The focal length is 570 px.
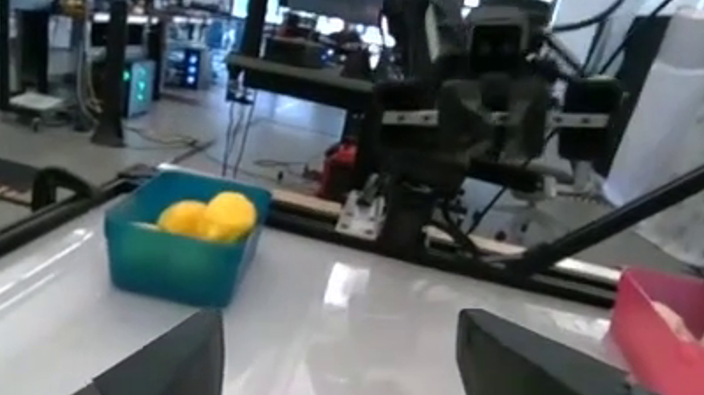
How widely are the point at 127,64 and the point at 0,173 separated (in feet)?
4.66

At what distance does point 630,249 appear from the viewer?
4.00 m

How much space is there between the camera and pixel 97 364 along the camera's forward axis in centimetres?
38.4

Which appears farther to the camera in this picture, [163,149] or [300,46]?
[163,149]

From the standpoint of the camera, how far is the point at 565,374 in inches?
3.08

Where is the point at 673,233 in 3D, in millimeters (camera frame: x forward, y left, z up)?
(4196, -2209, -263)

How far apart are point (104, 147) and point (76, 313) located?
3672 millimetres

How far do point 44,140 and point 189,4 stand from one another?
4.960ft

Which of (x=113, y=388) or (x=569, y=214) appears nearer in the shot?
(x=113, y=388)

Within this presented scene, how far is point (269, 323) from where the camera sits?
1.618ft

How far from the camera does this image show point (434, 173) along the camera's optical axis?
67.9 centimetres

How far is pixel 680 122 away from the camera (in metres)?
4.56

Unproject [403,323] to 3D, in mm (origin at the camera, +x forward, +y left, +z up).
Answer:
(549, -48, -121)

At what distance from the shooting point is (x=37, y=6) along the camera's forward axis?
3645 millimetres

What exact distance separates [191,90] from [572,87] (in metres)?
5.05

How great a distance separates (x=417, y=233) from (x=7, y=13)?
3843 millimetres

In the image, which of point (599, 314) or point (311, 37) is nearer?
point (599, 314)

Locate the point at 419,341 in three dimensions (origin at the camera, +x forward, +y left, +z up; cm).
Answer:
(52.5, -6.0, -13.2)

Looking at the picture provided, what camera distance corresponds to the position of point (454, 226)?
71.0cm

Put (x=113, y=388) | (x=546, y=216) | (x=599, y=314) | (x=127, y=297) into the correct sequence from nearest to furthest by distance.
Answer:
1. (x=113, y=388)
2. (x=127, y=297)
3. (x=599, y=314)
4. (x=546, y=216)

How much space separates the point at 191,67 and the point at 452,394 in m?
4.89

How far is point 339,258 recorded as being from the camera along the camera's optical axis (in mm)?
671

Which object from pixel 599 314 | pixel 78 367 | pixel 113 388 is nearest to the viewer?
pixel 113 388
